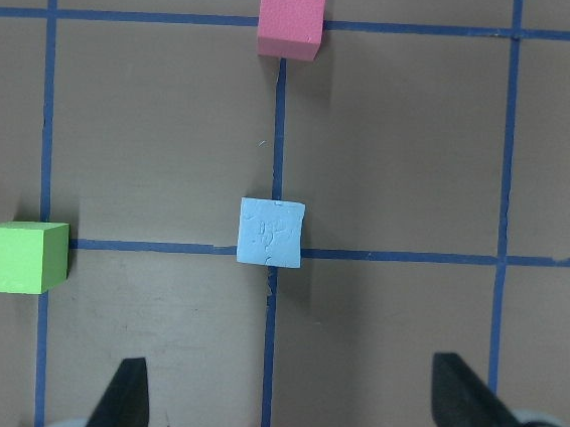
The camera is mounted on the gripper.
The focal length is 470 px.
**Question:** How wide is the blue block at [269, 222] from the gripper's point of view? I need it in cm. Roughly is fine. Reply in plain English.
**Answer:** The real width of the blue block at [269, 222] is roughly 6cm.

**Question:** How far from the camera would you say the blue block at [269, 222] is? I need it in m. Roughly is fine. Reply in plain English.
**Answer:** Looking through the camera, the blue block at [269, 222] is about 0.43m away.

